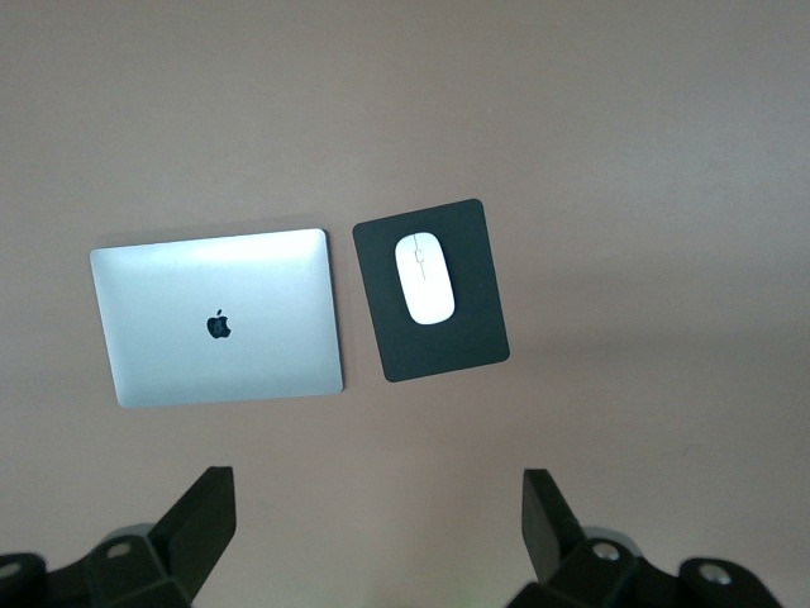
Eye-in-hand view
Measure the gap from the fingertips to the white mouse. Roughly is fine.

About 45 centimeters straight-line.

